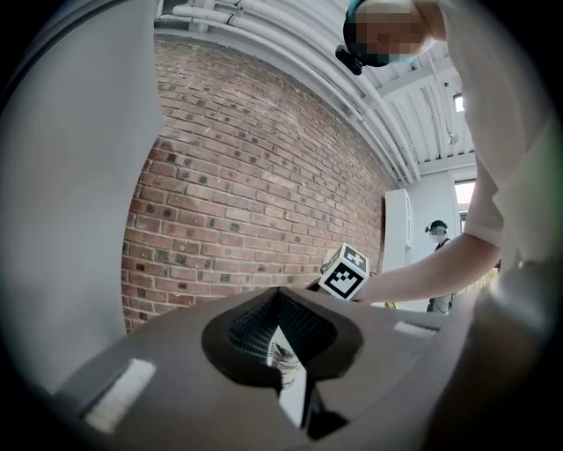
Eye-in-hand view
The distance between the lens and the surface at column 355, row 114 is 111.1 cm.
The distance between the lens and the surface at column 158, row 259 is 41.8 cm.
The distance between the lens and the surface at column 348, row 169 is 112.4 cm.
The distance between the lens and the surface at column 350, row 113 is 123.1 cm.
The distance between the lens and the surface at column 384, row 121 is 120.3 cm.
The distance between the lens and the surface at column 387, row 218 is 143.3 cm.
